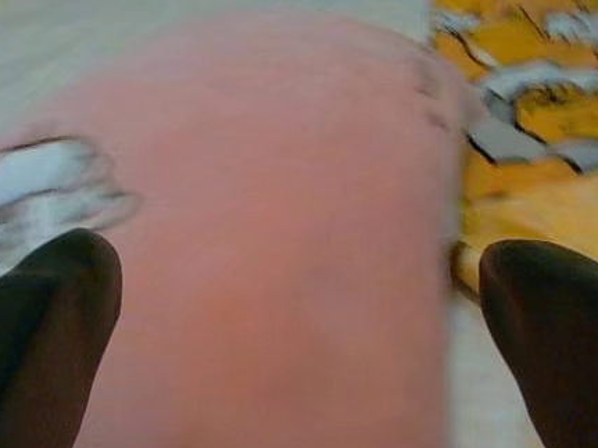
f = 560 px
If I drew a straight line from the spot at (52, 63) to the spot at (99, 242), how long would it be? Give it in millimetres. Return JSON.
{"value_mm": 687}
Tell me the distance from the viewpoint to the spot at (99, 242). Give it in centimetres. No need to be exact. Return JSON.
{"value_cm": 10}
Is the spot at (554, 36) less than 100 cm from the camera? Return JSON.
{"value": true}
